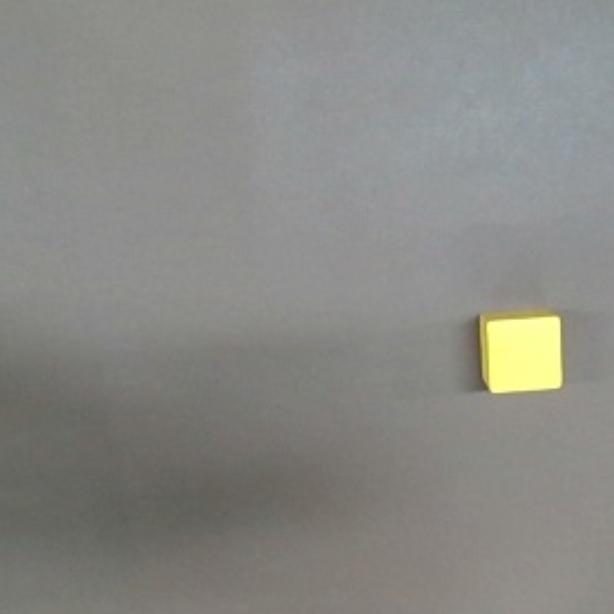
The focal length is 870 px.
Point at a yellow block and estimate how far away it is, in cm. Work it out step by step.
Location: (521, 358)
Endpoints: (481, 351), (561, 351)
Size in pixels = 561 - 481 = 80 px
Actual size: about 5.4 cm
Distance from the camera = focal length * actual size / size in pixels = 870 * 5.4 / 80 = 58.7 cm
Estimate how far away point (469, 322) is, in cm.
62.4
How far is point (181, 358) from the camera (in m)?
0.63
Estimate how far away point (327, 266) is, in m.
0.61
